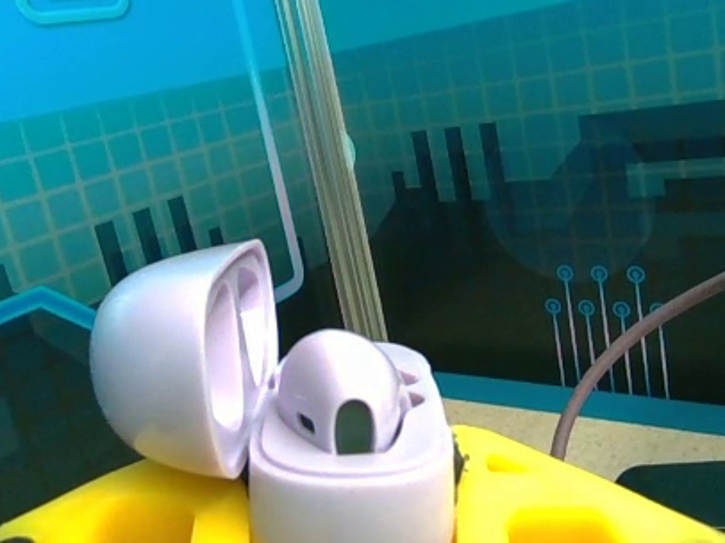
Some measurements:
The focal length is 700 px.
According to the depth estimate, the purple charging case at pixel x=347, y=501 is six centimetres from the camera.
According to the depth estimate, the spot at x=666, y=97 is sixty-three centimetres from the camera.
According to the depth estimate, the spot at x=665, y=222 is sixty-seven centimetres from the camera.
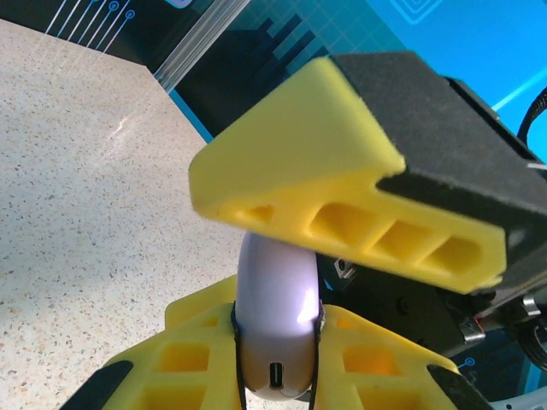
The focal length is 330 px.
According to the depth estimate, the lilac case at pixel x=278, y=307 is seven centimetres from the camera.
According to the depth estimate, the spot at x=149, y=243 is thirty-eight centimetres from the camera.
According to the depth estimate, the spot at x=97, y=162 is forty centimetres from the camera.
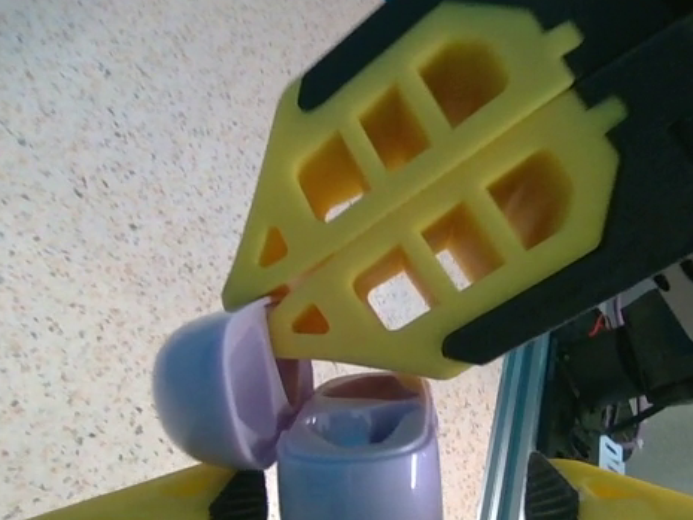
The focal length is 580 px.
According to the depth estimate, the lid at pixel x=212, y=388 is seven centimetres from the camera.
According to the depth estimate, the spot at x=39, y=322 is twenty-eight centimetres from the camera.
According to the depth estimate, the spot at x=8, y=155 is thirty centimetres from the camera.
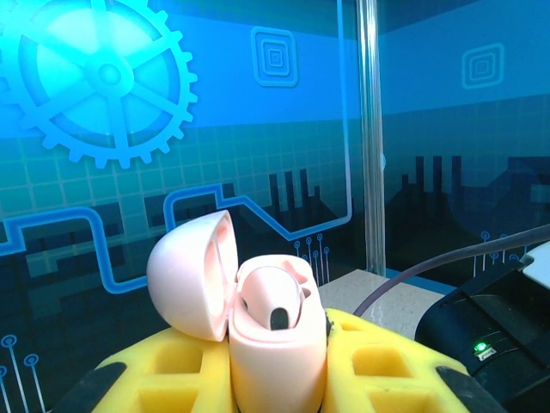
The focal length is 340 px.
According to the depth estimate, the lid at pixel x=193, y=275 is six centimetres from the camera.
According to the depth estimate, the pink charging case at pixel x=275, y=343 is six centimetres from the camera.
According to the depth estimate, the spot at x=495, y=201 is sixty-eight centimetres from the camera.
